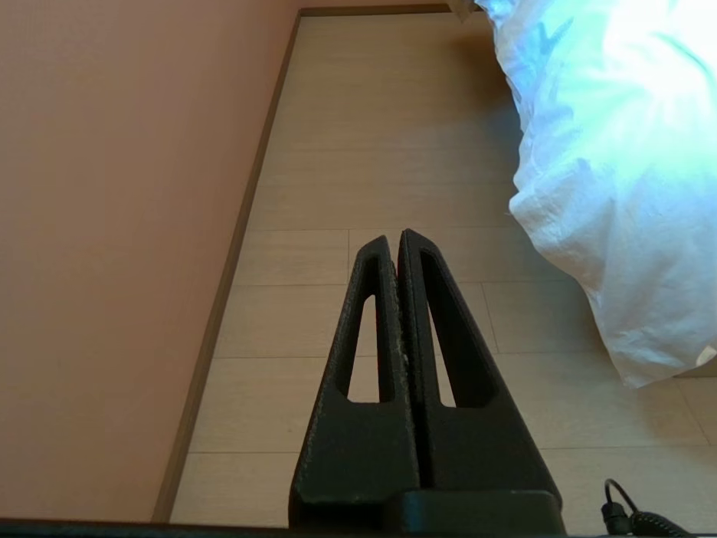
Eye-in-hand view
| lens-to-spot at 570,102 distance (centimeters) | 72 |
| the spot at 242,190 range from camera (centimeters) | 124 |
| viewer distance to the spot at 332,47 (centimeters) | 215 |
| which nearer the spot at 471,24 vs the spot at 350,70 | spot at 350,70 |
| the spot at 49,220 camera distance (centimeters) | 48 |
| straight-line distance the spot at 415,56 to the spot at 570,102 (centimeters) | 148 |
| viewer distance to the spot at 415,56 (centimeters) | 206 |
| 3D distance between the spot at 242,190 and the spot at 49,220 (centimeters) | 77 |
